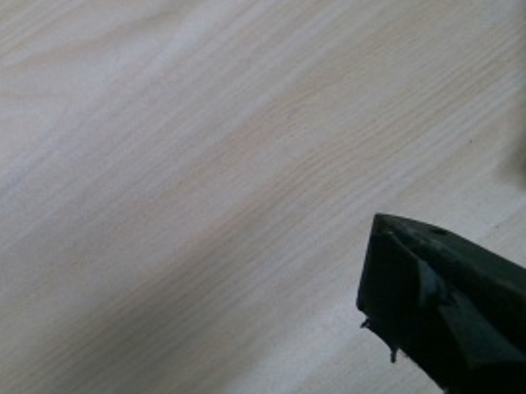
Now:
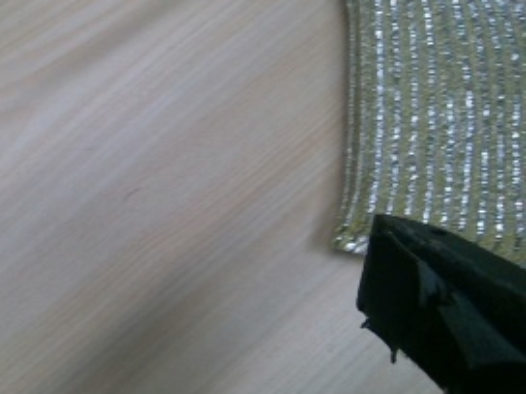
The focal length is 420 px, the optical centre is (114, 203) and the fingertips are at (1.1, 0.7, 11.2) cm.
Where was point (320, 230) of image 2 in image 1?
[512, 158]
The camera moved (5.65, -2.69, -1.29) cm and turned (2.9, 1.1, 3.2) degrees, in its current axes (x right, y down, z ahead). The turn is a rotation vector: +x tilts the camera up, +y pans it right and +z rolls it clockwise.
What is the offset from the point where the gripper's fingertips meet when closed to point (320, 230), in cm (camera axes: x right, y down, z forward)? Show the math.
Same point in image 1: (512, 158)
Lens distortion: small
Without the rotation = (512, 158) rotated by (-2.9, -1.1, -3.2) degrees = (492, 159)
Disparity in x = 492 - 320 = 172 px
Pixels from centre = 492 - 114 = 378 px
Depth = (focal length · move right - pixels from centre · move ahead) / disparity = (420 · 5.65 - 378 · (-1.29)) / 172 = (2373 - (-487.62)) / 172 = 2860.62 / 172 = 16.6 cm
Right of the camera = (x - centre x) · depth / focal length = (320 - 114) · 16.6 / 420 = 8.1 cm
Down from the camera = (y - centre y) · depth / focal length = (230 - 203) · 16.6 / 420 = 1.1 cm
Offset = (right, down, depth) - fingertips = (8.1, 1.1, 16.6) - (1.1, 0.7, 11.2) = (7.0, 0.4, 5.4) cm
Between the fingers? no
